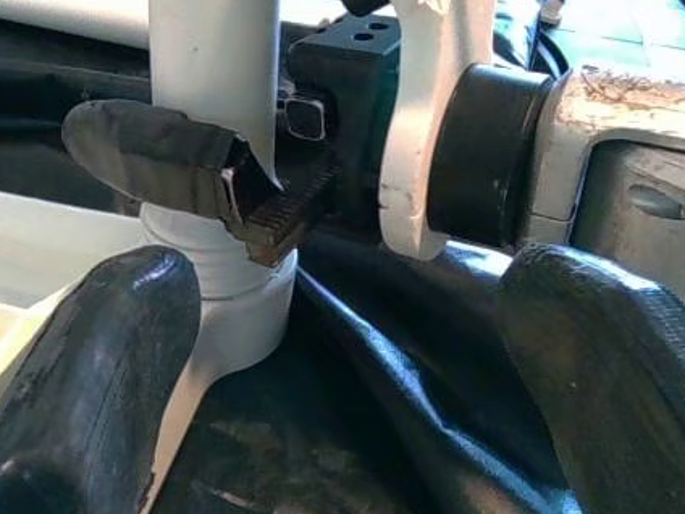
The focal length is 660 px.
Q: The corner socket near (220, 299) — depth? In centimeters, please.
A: 20.2 cm
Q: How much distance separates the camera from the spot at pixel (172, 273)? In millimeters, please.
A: 91 mm
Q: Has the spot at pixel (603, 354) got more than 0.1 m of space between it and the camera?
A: Nope
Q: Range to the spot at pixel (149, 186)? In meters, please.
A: 0.169 m
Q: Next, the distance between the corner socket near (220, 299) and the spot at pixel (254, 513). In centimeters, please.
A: 6.1 cm
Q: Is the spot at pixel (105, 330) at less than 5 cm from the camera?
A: Nope
